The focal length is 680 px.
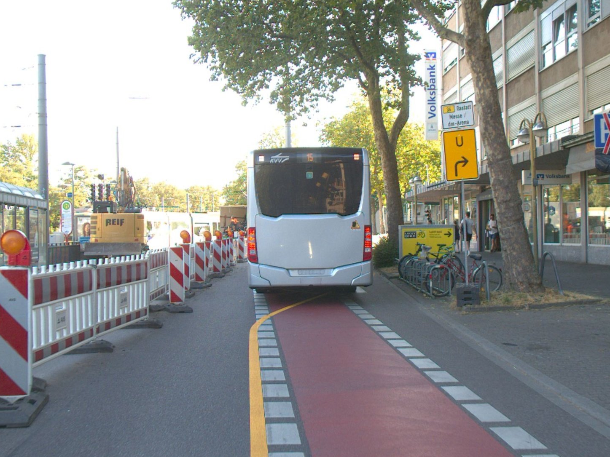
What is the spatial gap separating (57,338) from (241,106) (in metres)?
24.5

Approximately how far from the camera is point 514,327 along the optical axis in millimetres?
10330

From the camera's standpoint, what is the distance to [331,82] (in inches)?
1200

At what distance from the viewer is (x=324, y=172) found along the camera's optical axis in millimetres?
13078

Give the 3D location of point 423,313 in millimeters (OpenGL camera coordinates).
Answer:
(2147, -1465, -12333)

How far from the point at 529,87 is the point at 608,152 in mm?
13799

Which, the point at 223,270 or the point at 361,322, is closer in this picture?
the point at 361,322

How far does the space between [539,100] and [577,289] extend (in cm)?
1369

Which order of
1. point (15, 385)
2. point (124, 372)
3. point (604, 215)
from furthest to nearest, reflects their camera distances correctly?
point (604, 215), point (124, 372), point (15, 385)

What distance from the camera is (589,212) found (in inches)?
874

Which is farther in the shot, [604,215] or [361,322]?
[604,215]

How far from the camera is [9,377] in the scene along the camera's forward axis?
5586 mm

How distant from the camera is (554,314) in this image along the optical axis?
11597 millimetres

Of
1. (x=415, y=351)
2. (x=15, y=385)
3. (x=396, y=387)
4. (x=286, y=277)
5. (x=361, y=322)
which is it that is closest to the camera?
(x=15, y=385)

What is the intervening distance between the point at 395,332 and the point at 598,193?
1509 centimetres

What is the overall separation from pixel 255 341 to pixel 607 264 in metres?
15.0

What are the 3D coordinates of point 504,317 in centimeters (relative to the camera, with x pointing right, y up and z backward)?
(336, -143, -1151)

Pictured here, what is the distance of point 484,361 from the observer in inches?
314

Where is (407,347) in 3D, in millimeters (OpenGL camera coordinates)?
(1329, -1467, -8847)

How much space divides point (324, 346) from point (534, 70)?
21249mm

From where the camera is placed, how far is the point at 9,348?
18.3ft

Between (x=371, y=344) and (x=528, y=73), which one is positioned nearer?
(x=371, y=344)

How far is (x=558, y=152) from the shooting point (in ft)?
65.2
